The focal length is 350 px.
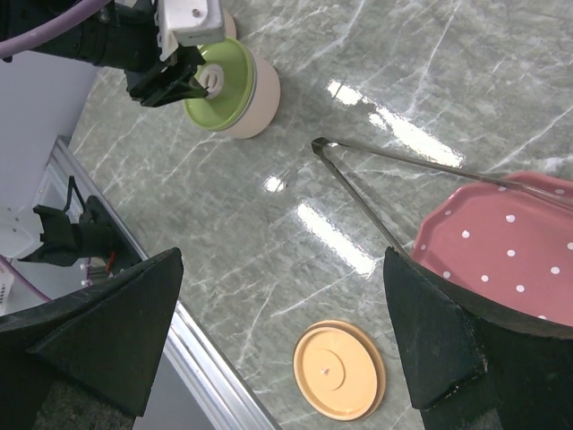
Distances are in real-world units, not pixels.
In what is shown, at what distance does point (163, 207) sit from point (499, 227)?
0.486 meters

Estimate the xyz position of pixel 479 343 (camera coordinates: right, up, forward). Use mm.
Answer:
(38, -26, 71)

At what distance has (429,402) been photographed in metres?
0.097

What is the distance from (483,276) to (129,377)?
12.80 inches

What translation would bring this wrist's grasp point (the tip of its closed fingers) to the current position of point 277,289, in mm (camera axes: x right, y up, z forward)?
(-16, -83, 316)

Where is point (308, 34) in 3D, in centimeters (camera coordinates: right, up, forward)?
(1.9, 22.9, 45.0)

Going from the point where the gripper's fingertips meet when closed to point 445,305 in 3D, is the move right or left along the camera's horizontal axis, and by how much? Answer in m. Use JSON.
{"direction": "right", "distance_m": 0.043}

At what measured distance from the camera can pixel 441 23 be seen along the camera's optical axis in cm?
36.6

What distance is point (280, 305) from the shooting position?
46.1cm

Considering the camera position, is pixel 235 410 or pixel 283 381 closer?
pixel 283 381

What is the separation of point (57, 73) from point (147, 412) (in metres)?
0.661

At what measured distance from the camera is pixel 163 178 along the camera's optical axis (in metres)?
0.588

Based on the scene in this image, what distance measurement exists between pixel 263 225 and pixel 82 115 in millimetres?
520

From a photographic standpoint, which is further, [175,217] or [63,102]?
[63,102]

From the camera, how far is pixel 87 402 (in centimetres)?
8.3

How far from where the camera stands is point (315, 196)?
43.9cm

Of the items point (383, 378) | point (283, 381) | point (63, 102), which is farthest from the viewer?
point (63, 102)

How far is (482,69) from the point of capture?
0.346 meters

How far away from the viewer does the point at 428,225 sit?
35.0 centimetres

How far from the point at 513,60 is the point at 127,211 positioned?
61.5cm

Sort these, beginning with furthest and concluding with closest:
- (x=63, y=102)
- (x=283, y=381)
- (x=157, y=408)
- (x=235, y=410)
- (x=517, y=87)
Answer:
1. (x=63, y=102)
2. (x=157, y=408)
3. (x=235, y=410)
4. (x=283, y=381)
5. (x=517, y=87)

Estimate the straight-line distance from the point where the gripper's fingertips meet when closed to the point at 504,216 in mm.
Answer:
269

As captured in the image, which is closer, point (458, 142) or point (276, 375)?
point (458, 142)

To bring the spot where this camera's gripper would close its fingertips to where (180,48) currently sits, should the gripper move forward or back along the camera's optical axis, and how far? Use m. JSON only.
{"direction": "forward", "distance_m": 0.175}

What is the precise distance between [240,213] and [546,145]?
362 mm

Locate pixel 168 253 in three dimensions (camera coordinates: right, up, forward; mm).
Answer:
(-48, -16, 136)

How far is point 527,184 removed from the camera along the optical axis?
1.017ft
